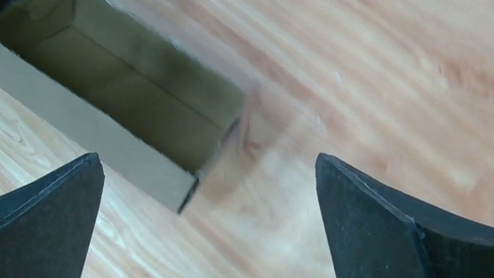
1. How far away from the fingertips is the box at pixel (115,85)?
7.9 inches
